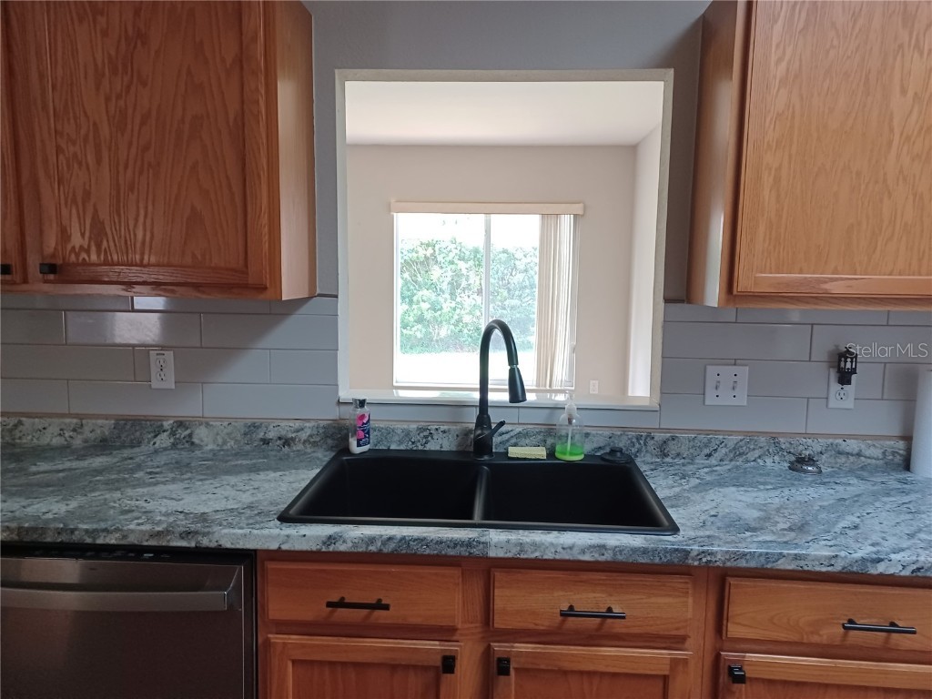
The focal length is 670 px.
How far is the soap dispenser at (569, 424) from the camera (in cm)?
188.9
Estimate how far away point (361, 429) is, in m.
1.887
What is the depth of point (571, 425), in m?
1.849
